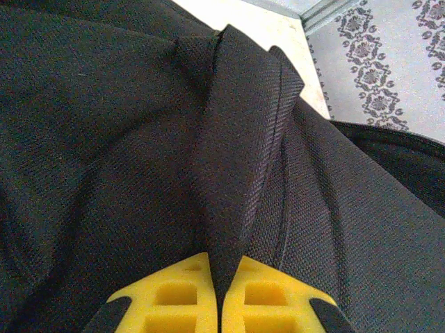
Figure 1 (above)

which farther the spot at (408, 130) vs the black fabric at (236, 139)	The spot at (408, 130).
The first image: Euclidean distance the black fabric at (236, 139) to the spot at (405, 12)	62.5cm.
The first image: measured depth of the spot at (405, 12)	51.4cm.
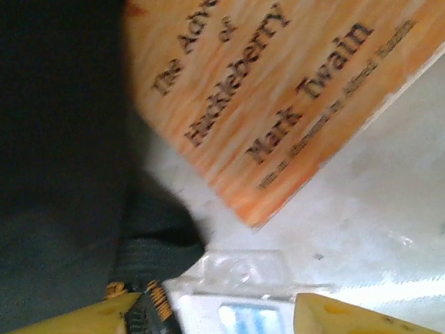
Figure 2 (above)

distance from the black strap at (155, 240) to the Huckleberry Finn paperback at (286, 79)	10.2cm.
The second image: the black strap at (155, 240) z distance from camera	16.6cm.
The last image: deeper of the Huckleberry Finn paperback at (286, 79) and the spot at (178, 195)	The spot at (178, 195).
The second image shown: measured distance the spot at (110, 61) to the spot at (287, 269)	11.6cm.
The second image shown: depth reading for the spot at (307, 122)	10.7cm.
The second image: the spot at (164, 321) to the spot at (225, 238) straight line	6.2cm.
